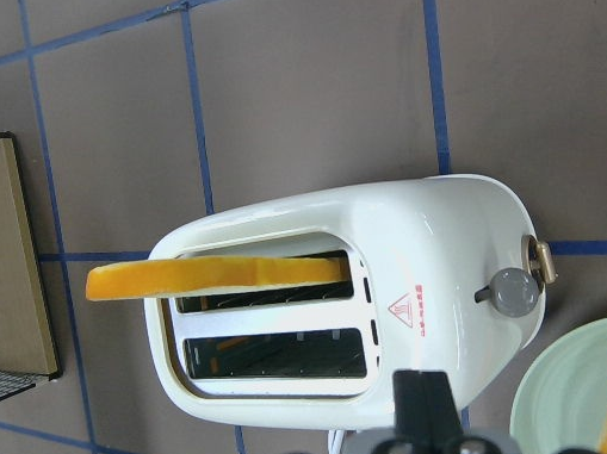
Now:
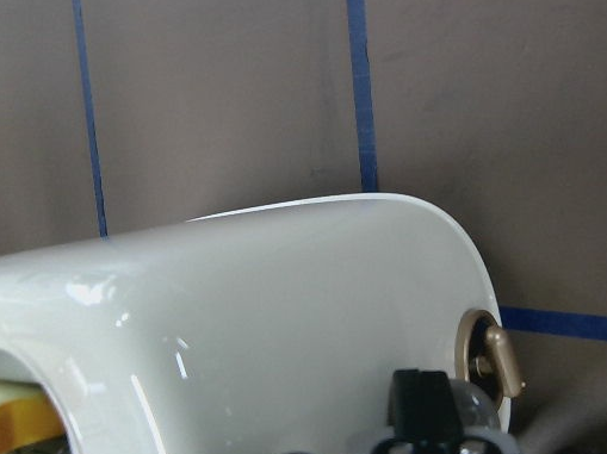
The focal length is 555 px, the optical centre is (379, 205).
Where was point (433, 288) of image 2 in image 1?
[511, 225]
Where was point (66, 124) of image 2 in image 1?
[174, 138]
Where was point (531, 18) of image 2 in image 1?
[551, 70]
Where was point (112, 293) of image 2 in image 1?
[404, 215]
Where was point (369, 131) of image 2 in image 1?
[444, 138]
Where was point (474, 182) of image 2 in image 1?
[517, 167]
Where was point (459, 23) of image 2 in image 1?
[506, 72]
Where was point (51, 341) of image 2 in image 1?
[380, 238]
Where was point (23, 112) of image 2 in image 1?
[126, 130]
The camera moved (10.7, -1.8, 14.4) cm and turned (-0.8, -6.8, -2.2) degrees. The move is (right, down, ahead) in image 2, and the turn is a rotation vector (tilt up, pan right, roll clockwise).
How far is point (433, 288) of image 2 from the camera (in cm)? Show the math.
Match in image 1: (511, 225)
Lens distortion: small
Without the rotation = (511, 225) rotated by (0.8, 6.8, 2.2) degrees = (582, 224)
Disparity in x = 582 - 433 = 149 px
Pixels from centre = 582 - 379 = 203 px
Depth = (focal length * move right - pixels from centre * move ahead) / disparity = (555 * 10.7 - 203 * 14.4) / 149 = (5938.5 - 2923.2) / 149 = 3015.3 / 149 = 20.2 cm
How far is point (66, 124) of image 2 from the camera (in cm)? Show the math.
Match in image 1: (174, 138)
Lens distortion: small
Without the rotation = (174, 138) rotated by (0.8, 6.8, 2.2) degrees = (248, 126)
Disparity in x = 248 - 66 = 182 px
Pixels from centre = 248 - 379 = -131 px
Depth = (focal length * move right - pixels from centre * move ahead) / disparity = (555 * 10.7 - (-131) * 14.4) / 182 = (5938.5 - (-1886.4)) / 182 = 7824.9 / 182 = 43.0 cm
